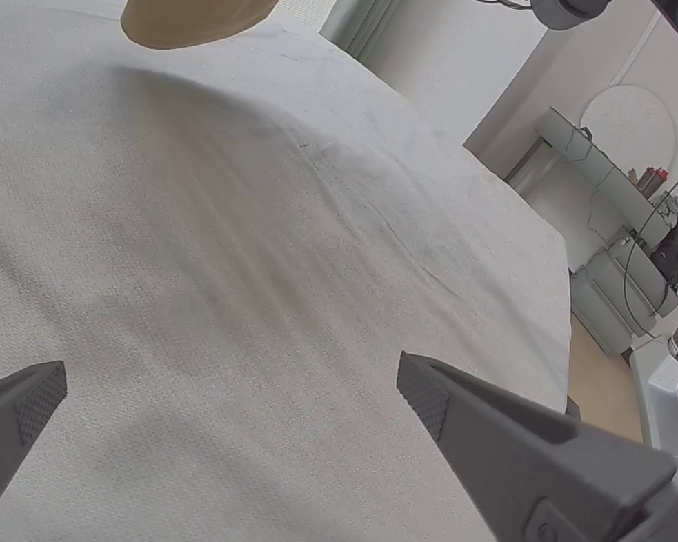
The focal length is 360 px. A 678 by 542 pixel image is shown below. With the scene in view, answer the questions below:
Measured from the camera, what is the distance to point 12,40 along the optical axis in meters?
0.202

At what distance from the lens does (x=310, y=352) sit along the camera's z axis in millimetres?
239

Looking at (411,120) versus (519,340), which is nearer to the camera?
(519,340)

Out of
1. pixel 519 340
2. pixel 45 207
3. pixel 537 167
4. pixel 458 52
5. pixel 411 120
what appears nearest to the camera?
pixel 45 207

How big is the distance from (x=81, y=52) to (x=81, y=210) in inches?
9.40

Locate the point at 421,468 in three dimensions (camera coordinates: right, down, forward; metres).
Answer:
(0.059, 0.129, 0.235)

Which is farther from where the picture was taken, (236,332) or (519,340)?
(519,340)

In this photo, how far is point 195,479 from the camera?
149mm

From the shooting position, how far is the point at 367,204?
417 millimetres

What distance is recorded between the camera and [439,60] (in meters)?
1.770

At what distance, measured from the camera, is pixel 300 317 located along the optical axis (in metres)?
0.252

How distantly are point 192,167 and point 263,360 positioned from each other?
171mm

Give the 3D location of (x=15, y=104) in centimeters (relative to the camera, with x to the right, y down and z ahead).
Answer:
(-24.3, -12.0, 17.6)

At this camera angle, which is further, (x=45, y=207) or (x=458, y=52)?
(x=458, y=52)

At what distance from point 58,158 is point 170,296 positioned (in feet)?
0.426

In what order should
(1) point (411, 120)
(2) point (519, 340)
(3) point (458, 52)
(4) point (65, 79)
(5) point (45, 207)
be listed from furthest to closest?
(3) point (458, 52), (1) point (411, 120), (2) point (519, 340), (4) point (65, 79), (5) point (45, 207)

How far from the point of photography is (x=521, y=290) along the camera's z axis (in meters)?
0.542

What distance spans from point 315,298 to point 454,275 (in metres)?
0.224

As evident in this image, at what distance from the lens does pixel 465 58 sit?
1723mm

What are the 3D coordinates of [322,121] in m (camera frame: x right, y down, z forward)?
(-0.017, -0.223, 0.512)

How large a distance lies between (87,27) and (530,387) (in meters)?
0.672

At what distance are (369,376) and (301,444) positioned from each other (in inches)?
3.10

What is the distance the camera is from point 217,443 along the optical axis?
0.166 meters
